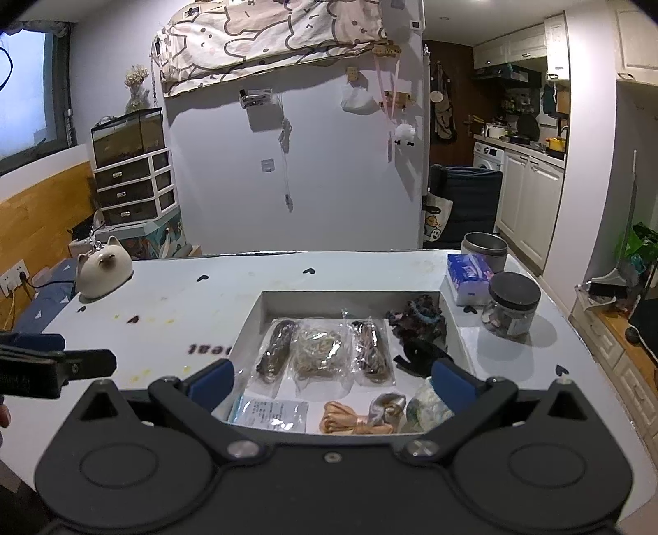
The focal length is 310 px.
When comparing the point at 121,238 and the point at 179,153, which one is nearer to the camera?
the point at 121,238

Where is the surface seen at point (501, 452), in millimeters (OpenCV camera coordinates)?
(34, 34, 49)

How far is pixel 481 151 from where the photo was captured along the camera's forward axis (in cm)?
263.6

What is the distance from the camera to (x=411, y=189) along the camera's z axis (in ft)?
4.175

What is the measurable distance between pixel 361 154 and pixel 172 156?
87.5 cm

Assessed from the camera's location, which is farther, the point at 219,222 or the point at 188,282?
the point at 219,222

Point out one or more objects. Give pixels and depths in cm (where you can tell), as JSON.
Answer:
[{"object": "dark-lidded glass jar", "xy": [512, 304]}, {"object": "metal tin", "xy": [485, 244], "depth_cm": 67.0}, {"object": "shallow grey box", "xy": [350, 296], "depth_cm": 52.8}, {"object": "tissue pack", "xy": [469, 275], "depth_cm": 53.5}, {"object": "paper packet", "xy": [273, 414], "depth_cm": 36.1}, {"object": "orange ribbon", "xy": [348, 419], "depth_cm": 32.8}]

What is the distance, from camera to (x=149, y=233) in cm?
109.2

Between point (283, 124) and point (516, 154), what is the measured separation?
1973 mm

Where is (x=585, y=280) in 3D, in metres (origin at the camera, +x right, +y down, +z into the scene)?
(1.483, -0.033, 1.368)

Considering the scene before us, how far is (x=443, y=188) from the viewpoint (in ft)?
4.282

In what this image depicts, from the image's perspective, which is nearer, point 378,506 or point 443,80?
point 378,506

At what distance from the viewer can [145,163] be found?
1009 millimetres

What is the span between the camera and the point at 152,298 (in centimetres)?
62.2

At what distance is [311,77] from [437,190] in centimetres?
76.0

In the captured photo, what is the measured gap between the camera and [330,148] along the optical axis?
119.1 cm

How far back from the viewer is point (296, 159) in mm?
1222

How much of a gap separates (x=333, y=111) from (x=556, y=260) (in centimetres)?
167.7
